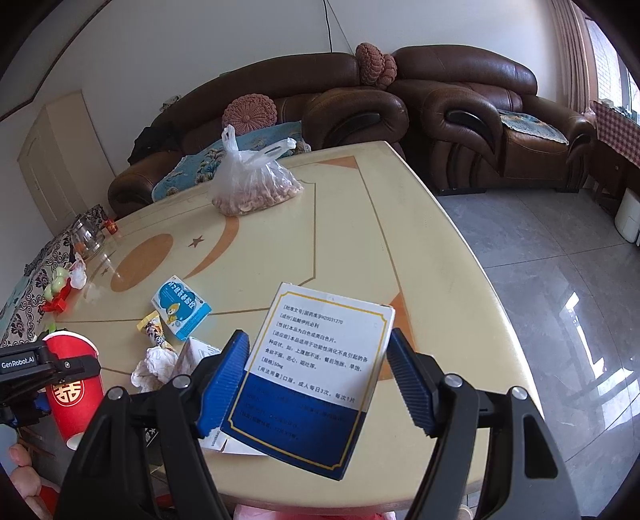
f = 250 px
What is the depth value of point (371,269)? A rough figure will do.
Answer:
300 mm
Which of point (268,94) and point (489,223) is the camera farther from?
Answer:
point (268,94)
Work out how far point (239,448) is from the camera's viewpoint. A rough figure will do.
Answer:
159 mm
